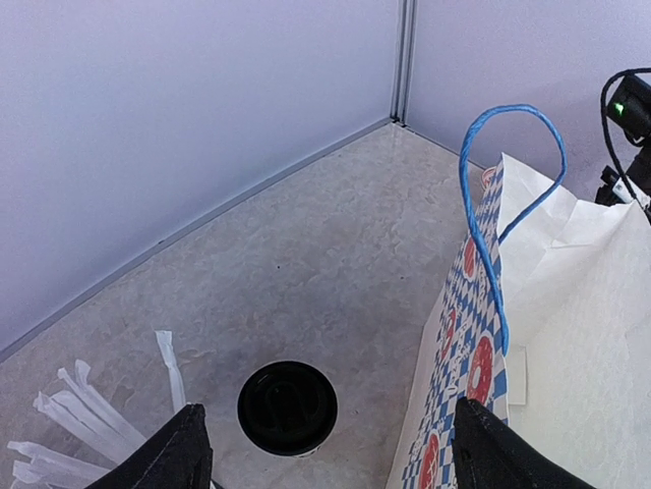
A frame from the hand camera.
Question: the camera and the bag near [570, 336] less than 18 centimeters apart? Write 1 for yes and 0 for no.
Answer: 0

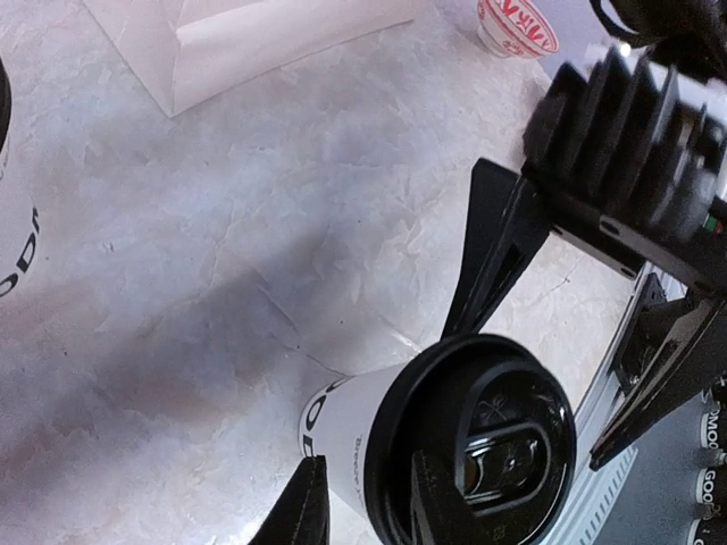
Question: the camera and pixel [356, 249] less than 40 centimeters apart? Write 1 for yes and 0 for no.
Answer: 1

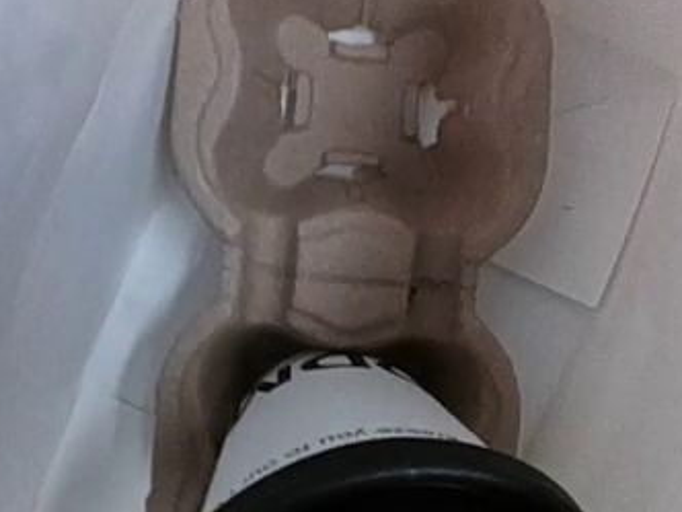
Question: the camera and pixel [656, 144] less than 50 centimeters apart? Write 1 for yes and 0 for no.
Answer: 1

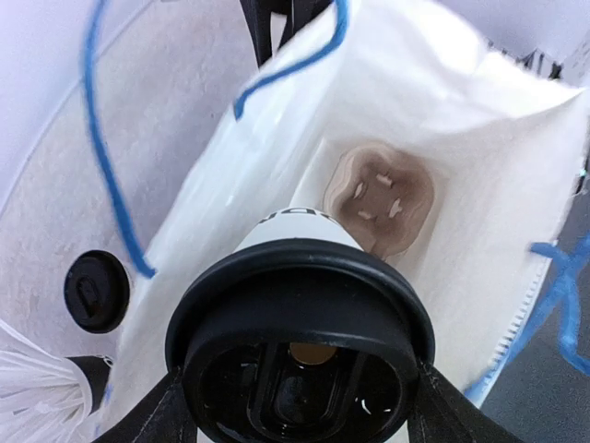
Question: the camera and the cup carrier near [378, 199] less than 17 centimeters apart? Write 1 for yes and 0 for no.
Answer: 0

